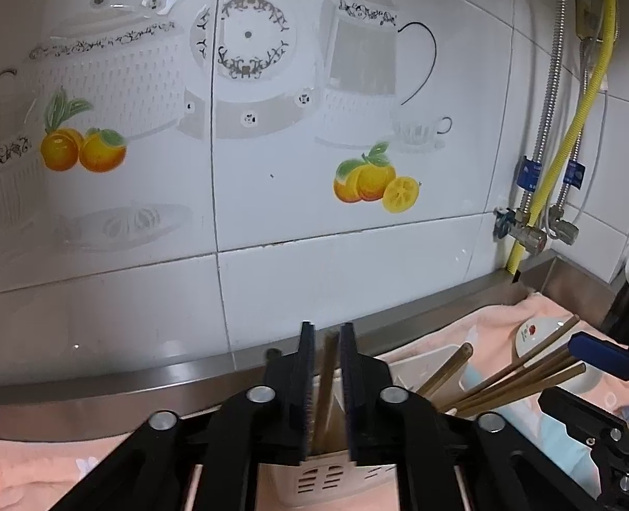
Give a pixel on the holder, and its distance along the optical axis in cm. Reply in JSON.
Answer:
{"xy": [324, 482], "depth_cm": 21.8}

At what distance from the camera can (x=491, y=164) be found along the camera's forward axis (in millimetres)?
337

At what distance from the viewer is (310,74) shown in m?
0.206

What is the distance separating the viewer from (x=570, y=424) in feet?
0.324

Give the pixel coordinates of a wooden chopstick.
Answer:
[326,383]

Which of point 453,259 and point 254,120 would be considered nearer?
point 254,120

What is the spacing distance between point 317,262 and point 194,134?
0.156 m

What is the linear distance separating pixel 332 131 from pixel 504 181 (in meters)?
0.274

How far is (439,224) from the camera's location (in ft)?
1.123

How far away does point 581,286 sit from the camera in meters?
0.479

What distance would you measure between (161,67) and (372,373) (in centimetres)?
20.6

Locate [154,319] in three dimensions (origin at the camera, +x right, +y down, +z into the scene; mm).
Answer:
(-137, 54, 244)

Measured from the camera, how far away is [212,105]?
0.619 feet

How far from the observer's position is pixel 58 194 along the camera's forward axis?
0.164 m

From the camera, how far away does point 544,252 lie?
52.7cm

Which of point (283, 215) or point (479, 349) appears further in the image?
point (479, 349)

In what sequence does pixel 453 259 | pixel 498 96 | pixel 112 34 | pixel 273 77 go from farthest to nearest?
pixel 453 259 > pixel 498 96 > pixel 273 77 > pixel 112 34

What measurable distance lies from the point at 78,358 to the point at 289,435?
0.268m

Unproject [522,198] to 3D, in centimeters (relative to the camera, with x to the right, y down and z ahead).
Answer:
(31.0, -8.6, 39.9)
